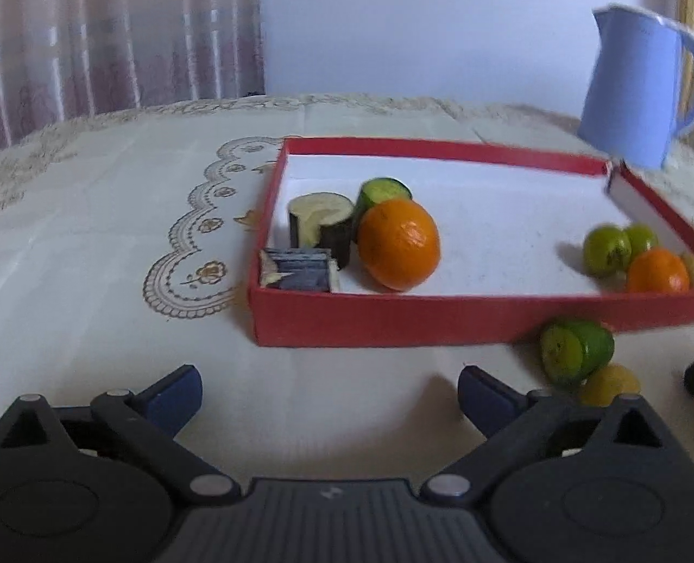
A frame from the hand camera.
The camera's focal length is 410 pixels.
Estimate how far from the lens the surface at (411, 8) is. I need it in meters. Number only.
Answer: 0.939
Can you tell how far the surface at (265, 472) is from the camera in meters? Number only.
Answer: 0.129
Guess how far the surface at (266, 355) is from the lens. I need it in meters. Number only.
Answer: 0.174
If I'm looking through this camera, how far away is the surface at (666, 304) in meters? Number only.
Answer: 0.173
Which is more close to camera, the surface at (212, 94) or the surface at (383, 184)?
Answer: surface at (383, 184)
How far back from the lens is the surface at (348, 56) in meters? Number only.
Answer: 1.079
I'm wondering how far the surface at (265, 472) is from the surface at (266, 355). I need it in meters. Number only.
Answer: 0.057
